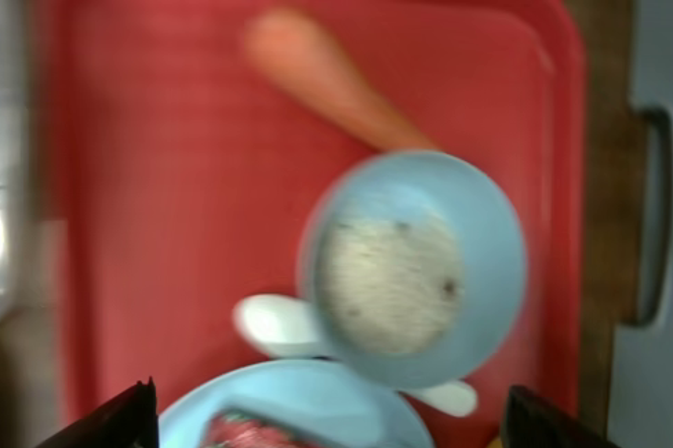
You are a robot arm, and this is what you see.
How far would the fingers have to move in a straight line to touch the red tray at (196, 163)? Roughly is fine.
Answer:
18cm
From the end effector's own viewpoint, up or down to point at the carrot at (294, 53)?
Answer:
up
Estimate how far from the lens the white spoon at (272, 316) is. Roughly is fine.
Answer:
24cm
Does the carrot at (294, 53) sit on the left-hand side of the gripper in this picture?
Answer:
yep
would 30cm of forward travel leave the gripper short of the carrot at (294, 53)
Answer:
nope
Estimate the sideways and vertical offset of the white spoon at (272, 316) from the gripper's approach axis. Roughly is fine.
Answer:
3cm left, then 7cm down
